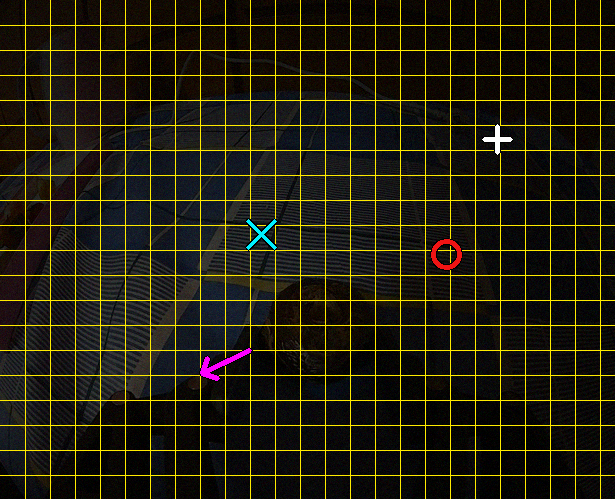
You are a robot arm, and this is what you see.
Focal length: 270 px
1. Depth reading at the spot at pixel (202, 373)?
~10.7 centimetres
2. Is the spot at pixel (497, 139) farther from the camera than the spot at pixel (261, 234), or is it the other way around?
the spot at pixel (497, 139)
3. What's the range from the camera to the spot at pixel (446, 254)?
~15.6 centimetres
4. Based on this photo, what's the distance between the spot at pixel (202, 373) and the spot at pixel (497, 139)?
~42.7 centimetres
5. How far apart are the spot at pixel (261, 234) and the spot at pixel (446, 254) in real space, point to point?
~12.0 centimetres
